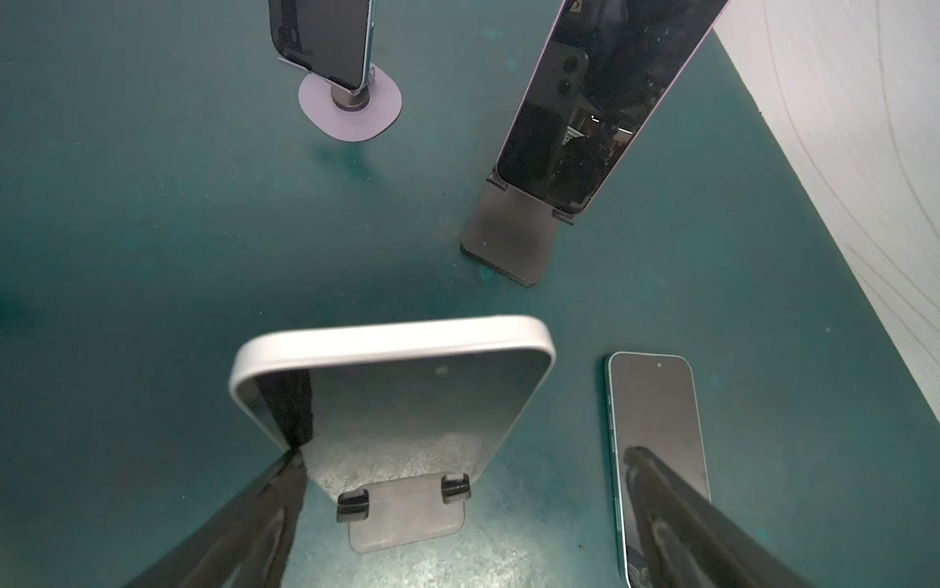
How far the fingers are from the small grey phone stand located at (407, 513) (cm)?

14.1 cm

